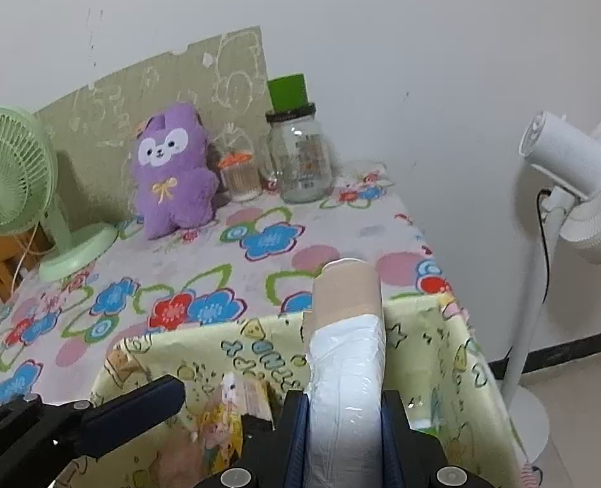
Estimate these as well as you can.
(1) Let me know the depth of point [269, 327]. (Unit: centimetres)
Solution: About 19.6 centimetres.
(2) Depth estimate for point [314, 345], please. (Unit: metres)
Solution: About 0.129 metres.
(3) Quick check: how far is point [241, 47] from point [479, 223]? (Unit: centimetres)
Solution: About 56.8 centimetres.
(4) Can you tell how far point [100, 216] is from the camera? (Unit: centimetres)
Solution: About 72.9 centimetres.
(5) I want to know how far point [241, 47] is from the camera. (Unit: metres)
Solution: About 0.594 metres.
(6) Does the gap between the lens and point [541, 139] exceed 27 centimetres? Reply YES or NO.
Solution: YES.
